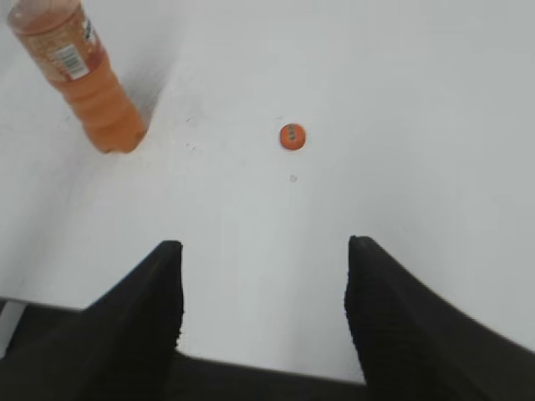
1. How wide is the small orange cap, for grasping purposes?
28 millimetres.
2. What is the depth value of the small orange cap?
458 millimetres.
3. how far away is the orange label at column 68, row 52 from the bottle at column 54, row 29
24 millimetres.
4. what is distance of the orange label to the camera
358 millimetres.
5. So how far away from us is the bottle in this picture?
337 millimetres.
